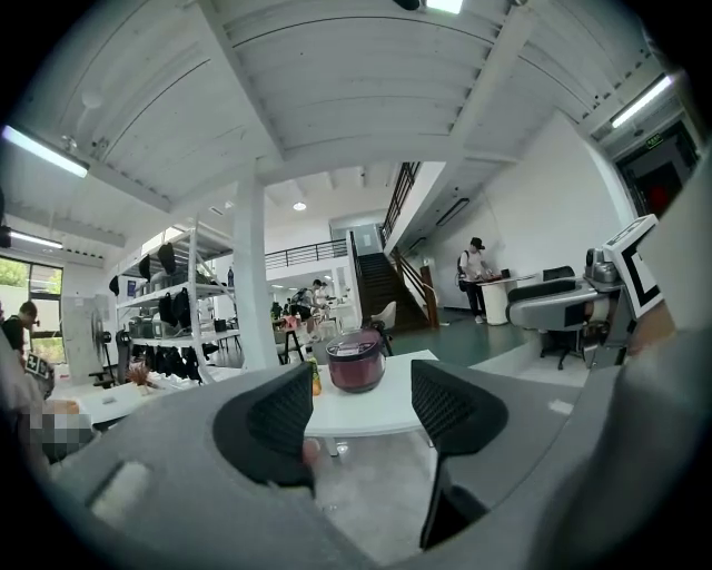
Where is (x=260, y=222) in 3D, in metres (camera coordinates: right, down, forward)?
(-1.039, -0.616, 1.582)

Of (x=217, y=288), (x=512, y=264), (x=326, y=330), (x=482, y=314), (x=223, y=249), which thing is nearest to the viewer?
(x=217, y=288)

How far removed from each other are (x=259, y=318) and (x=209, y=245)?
34.57 inches

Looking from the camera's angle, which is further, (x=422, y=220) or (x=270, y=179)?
(x=422, y=220)

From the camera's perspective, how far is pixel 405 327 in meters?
3.572

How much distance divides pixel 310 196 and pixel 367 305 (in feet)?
20.630

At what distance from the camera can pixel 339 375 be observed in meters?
0.612

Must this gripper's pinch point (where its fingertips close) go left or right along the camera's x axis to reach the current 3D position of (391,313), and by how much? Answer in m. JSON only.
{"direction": "right", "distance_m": 0.339}

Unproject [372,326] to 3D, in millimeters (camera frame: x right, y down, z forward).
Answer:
(131, 461, 1612)

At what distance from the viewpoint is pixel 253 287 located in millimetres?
1342

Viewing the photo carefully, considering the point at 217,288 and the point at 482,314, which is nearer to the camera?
the point at 217,288

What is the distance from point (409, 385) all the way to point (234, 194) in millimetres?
2481

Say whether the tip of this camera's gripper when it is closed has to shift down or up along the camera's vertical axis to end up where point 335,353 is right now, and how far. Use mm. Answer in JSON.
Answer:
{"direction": "down", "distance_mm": 238}

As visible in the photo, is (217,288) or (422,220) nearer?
(217,288)

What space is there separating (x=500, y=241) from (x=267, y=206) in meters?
8.664

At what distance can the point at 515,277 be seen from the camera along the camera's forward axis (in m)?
2.139

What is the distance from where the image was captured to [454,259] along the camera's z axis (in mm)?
4127

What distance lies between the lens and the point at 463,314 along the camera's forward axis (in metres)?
3.707

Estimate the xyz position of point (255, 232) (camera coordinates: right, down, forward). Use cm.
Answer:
(-101.8, -47.2, 146.5)

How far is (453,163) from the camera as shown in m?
1.720

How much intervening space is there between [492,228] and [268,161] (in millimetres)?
3673

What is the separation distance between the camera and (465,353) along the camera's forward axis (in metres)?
1.745

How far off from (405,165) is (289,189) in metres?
5.003

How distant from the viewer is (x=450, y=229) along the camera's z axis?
4.036 meters

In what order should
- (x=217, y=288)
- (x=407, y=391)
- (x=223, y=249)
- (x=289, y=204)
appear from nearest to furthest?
1. (x=407, y=391)
2. (x=217, y=288)
3. (x=223, y=249)
4. (x=289, y=204)

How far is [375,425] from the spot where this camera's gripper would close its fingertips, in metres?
0.522

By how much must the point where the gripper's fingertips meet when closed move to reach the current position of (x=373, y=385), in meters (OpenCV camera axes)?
(0.052, 0.387, 0.518)
